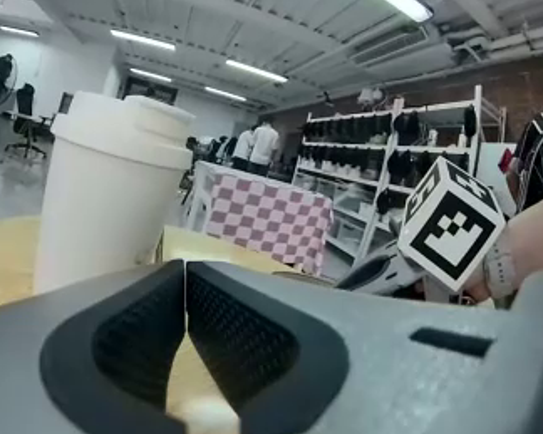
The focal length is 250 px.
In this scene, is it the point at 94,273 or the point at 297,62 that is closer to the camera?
the point at 94,273

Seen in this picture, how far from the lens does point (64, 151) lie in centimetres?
9.5

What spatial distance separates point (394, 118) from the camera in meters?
2.813

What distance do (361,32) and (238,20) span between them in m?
1.743

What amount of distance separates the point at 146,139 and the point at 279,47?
451.2 centimetres

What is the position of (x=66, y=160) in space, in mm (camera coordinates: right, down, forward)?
(-100, -23, 96)

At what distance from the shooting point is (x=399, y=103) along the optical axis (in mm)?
2765

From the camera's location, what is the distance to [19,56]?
2.337 metres

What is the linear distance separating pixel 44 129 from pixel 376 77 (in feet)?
17.685

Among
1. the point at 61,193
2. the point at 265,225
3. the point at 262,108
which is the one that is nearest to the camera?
the point at 61,193

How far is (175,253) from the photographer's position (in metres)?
0.407

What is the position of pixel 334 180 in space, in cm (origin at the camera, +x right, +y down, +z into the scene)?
(93.3, -51.5, 389.3)

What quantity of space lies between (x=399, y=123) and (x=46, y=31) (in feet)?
18.883

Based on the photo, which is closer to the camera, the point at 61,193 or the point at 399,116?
the point at 61,193

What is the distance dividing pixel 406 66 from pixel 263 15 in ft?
6.758

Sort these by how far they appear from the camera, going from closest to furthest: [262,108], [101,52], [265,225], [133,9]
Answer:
1. [265,225]
2. [133,9]
3. [101,52]
4. [262,108]

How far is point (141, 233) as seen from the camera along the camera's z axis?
0.131 m

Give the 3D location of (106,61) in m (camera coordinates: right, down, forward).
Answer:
(-2.774, -2.659, 3.161)

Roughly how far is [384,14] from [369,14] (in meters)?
0.179

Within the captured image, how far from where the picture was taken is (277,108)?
4.897 m

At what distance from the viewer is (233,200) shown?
1.438m

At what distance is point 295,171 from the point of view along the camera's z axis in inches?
186.69

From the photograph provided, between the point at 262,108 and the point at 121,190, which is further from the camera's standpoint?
the point at 262,108
